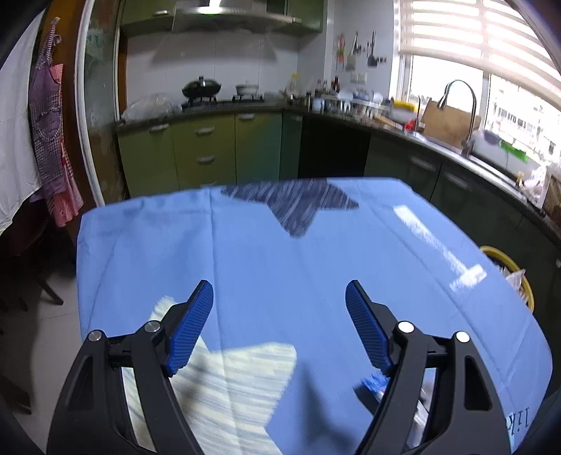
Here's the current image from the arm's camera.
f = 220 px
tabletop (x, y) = (280, 265)
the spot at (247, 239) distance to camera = 27 centimeters
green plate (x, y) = No green plate in view
